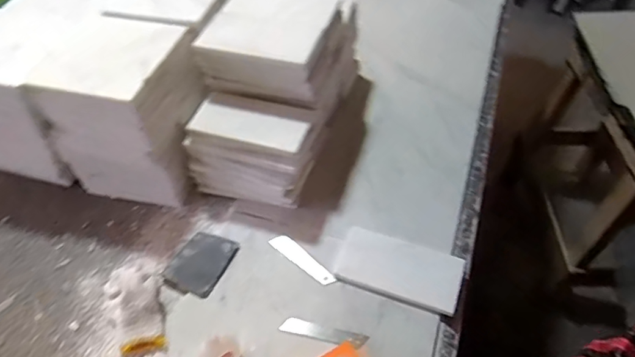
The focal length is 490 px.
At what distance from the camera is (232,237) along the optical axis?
2.188ft

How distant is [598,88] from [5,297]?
1.25m

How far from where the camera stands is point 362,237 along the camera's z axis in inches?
25.75

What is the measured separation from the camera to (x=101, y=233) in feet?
2.25

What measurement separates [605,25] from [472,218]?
0.91 metres

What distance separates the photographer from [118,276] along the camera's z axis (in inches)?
23.56

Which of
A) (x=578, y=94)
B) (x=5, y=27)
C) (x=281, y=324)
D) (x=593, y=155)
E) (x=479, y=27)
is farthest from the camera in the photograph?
(x=593, y=155)

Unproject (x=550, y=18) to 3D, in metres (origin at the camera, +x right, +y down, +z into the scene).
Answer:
(1.198, -0.824, 2.499)

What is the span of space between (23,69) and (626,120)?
1.15m

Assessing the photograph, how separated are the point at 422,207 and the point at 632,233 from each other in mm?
600

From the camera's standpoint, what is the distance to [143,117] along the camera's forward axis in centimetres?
58.3

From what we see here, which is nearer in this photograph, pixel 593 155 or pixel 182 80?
pixel 182 80

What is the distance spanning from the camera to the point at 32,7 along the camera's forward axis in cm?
68.9

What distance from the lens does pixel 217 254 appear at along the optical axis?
63.7cm

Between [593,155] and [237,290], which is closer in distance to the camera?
[237,290]

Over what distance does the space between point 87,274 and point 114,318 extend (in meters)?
0.10

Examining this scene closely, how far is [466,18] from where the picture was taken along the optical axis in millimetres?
981

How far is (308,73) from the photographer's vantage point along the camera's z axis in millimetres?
599

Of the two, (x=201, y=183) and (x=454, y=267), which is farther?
(x=201, y=183)

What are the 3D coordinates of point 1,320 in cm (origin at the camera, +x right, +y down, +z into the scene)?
(-39.8, 17.9, 61.3)

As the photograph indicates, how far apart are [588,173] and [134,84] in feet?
5.50

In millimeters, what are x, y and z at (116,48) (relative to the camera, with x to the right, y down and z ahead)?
(-260, -168, 627)

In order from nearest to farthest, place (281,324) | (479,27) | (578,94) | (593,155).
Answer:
1. (281,324)
2. (479,27)
3. (578,94)
4. (593,155)
